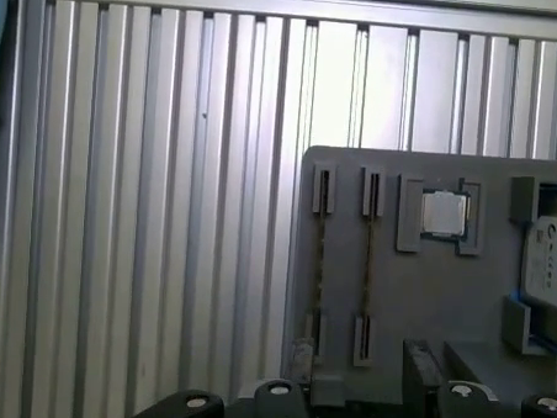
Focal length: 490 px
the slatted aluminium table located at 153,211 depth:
15.0 in
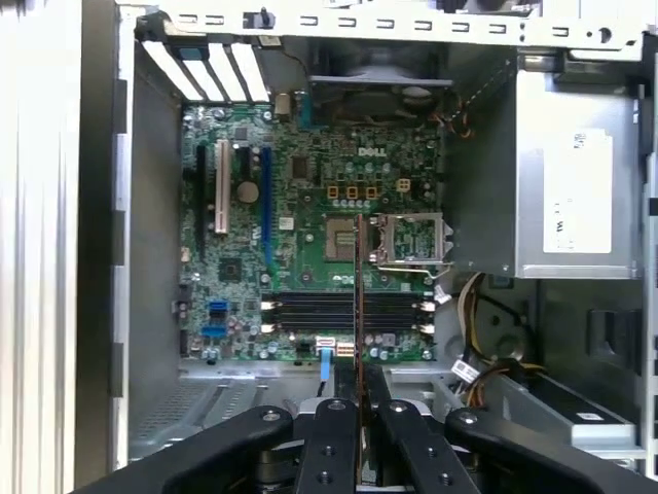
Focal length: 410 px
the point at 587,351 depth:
10.2 in
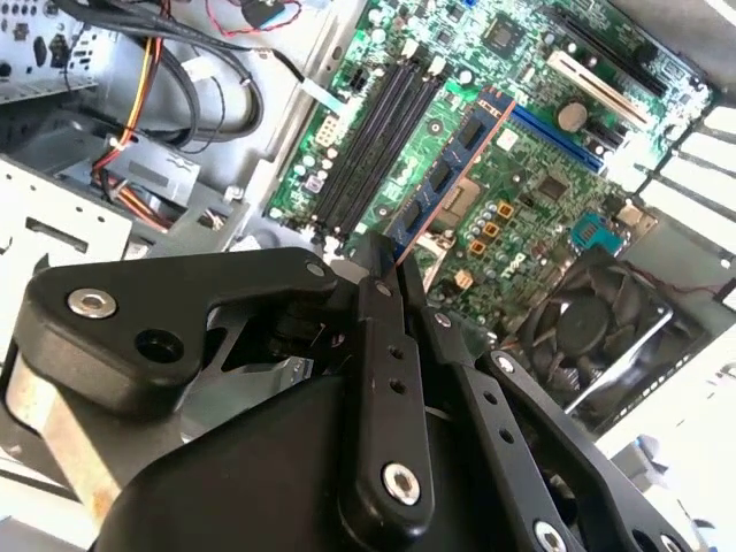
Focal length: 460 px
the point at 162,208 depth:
13.8 in
